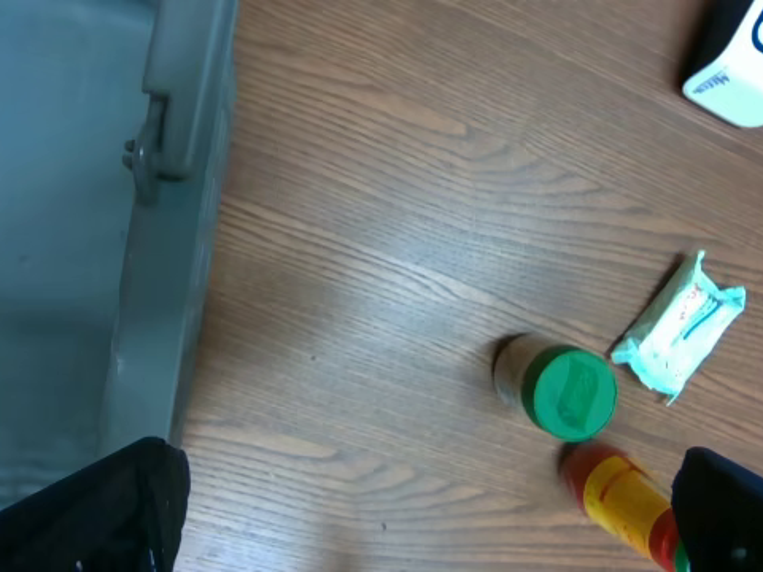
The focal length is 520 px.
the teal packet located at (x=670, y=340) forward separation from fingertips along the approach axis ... 30.7 centimeters
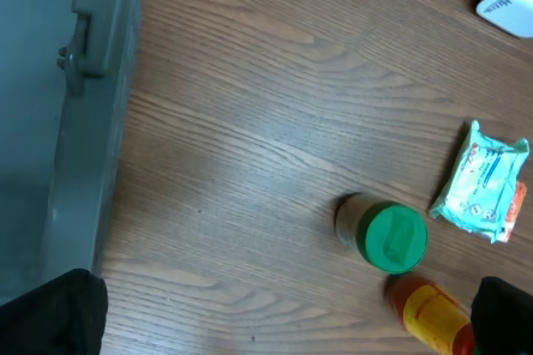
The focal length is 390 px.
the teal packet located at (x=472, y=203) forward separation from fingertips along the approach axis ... 30.5 centimeters
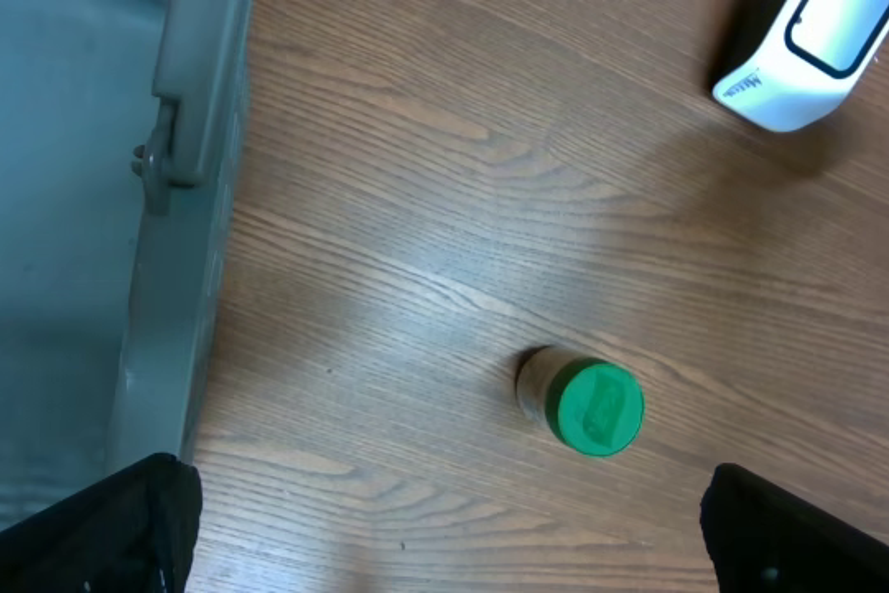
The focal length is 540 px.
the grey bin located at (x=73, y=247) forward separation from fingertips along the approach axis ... 26.6 centimeters
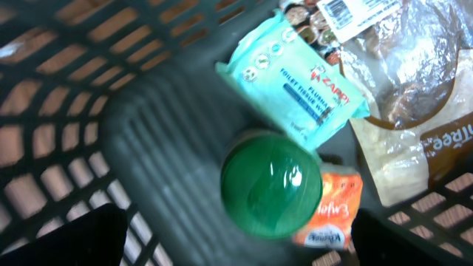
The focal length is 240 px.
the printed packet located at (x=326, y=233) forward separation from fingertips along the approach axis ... 8.0 centimeters
